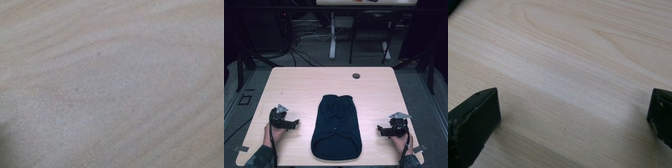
The image puts the point at (105, 48) at a depth of 5 in.
The real-world distance between the point at (105, 48) and the point at (150, 108) is approximately 1 in.
The distance between the lens and the point at (186, 122) is 4 in.
